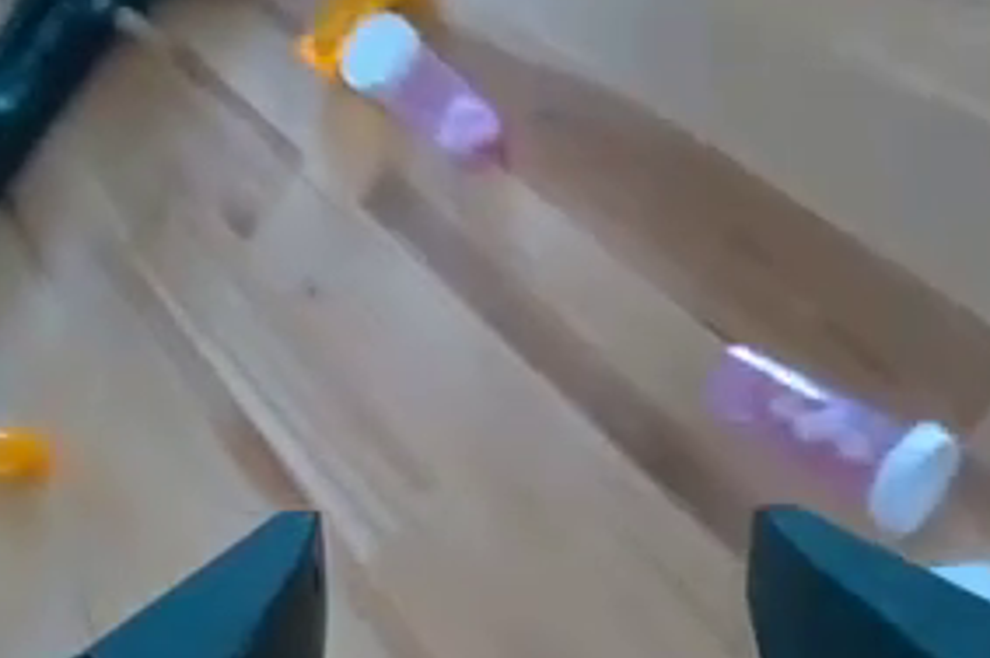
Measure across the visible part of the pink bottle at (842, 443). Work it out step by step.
Physical span ≈ 7.1 cm
Endpoints: (712, 378), (944, 494)
Span in pixels = √((944 − 712)² + (494 − 378)²) = 259 px
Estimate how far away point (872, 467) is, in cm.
29.3
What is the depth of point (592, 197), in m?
0.373
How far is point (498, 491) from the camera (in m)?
0.357
